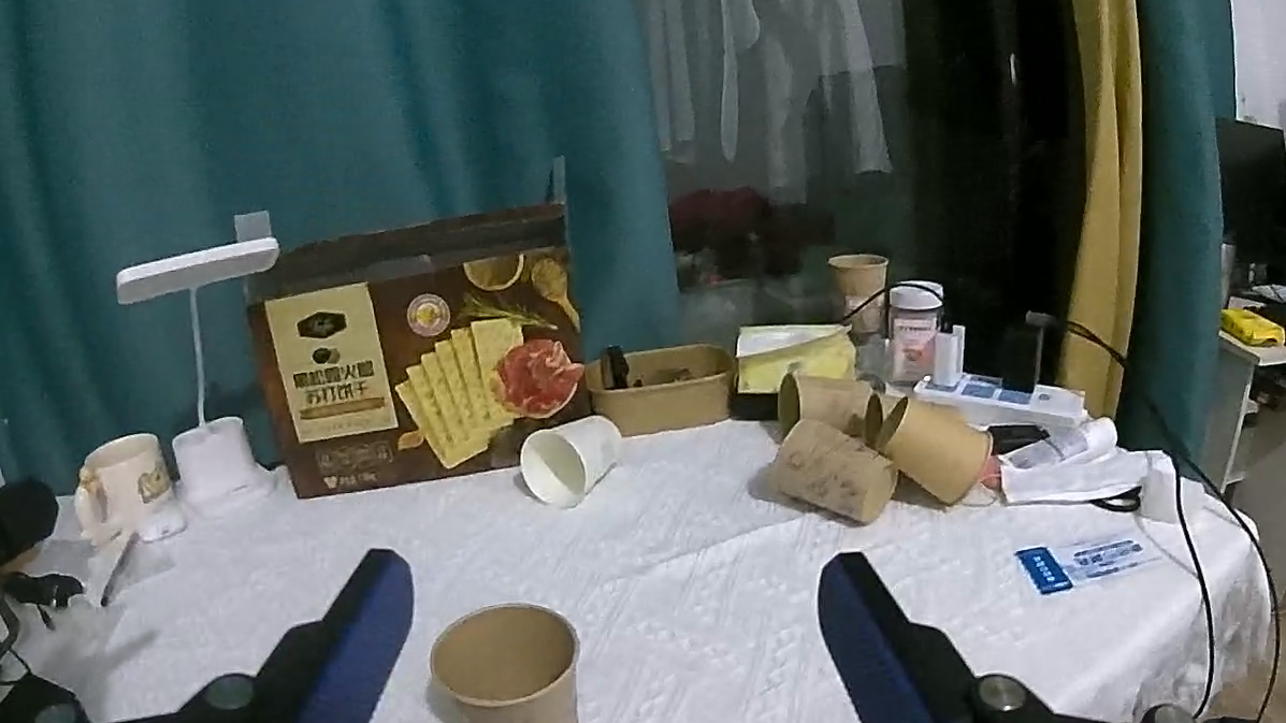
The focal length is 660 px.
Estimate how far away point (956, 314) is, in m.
1.219
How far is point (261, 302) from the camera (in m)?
0.577
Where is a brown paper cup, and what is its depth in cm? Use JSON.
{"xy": [503, 663], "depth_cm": 32.9}
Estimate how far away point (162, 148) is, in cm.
58.2
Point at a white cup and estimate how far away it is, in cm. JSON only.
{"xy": [562, 464], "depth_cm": 59.2}
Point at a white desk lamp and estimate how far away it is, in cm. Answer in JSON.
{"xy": [222, 478], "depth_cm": 63.8}
